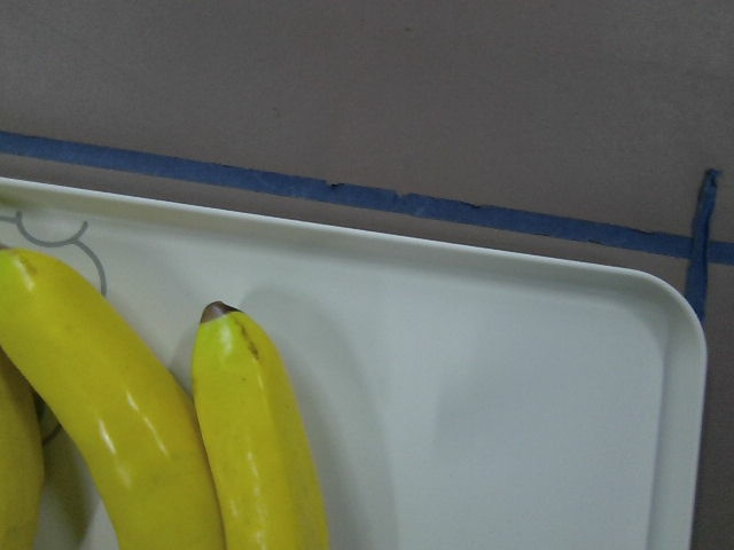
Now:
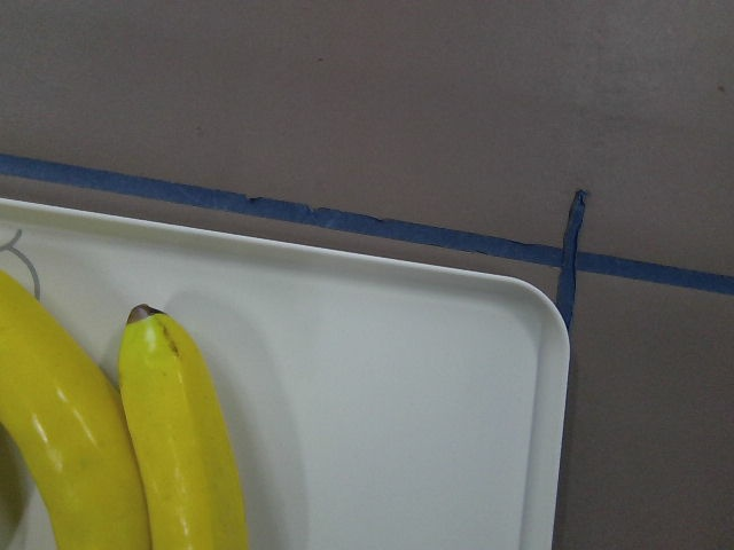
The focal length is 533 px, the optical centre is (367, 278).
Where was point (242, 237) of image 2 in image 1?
[323, 227]
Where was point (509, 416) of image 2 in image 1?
[633, 433]
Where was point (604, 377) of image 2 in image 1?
out of view
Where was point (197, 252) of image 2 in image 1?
[274, 244]
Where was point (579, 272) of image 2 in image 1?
[711, 264]
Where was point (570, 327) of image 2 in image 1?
[704, 326]
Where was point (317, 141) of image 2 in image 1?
[403, 119]
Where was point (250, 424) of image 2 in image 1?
[333, 437]
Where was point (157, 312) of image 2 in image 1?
[233, 310]
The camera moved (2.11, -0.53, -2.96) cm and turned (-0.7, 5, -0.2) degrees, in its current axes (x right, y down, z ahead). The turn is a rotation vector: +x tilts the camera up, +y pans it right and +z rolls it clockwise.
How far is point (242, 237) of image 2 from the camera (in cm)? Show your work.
In image 1: (323, 227)
Lens distortion: small
Without the rotation = (323, 227) rotated by (0.7, -5, 0.2) degrees = (276, 220)
Disparity in x = 276 - 242 = 34 px
Pixels from centre = 276 - 367 = -91 px
Depth = (focal length * move right - pixels from centre * move ahead) / disparity = (533 * 2.11 - (-91) * (-2.96)) / 34 = (1124.63 - 269.36) / 34 = 855.27 / 34 = 25.2 cm
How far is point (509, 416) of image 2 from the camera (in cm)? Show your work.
In image 1: (633, 433)
Lens distortion: small
Without the rotation = (633, 433) rotated by (0.7, -5, 0.2) degrees = (576, 421)
Disparity in x = 576 - 509 = 67 px
Pixels from centre = 576 - 367 = 209 px
Depth = (focal length * move right - pixels from centre * move ahead) / disparity = (533 * 2.11 - 209 * (-2.96)) / 67 = (1124.63 - (-618.64)) / 67 = 1743.27 / 67 = 26.0 cm
